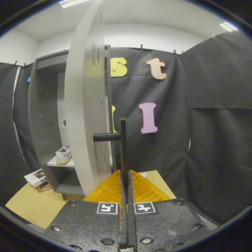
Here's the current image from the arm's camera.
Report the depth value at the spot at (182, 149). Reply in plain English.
From the viewpoint of this photo, the spot at (182, 149) is 101.9 centimetres away.

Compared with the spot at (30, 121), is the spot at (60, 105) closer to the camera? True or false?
false

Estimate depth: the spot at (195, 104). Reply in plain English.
The spot at (195, 104) has a depth from the camera of 85.4 centimetres.

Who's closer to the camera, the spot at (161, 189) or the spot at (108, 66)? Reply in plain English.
Of the spot at (161, 189) and the spot at (108, 66), nearest the camera position is the spot at (108, 66).

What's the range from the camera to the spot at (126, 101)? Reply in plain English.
From the lens, the spot at (126, 101) is about 95.1 centimetres away.

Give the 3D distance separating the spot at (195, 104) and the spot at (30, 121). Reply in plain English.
Straight-line distance, the spot at (195, 104) to the spot at (30, 121): 118.8 centimetres.

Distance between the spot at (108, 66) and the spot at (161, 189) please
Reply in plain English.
The 3D distance between the spot at (108, 66) and the spot at (161, 189) comes to 90.0 centimetres.

